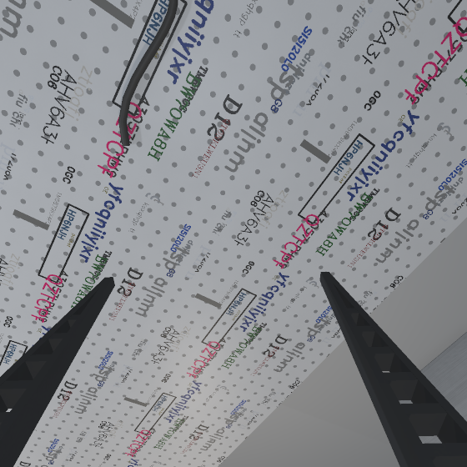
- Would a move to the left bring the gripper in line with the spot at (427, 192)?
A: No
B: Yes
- A
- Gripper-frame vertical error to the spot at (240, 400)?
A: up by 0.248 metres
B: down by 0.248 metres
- B
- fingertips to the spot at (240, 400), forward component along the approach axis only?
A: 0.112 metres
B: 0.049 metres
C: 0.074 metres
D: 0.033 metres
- A
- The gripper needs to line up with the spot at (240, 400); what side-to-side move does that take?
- Right by 0.017 metres.
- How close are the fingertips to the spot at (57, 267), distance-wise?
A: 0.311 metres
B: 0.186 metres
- B
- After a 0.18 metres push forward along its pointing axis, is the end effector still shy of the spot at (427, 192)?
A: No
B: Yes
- A
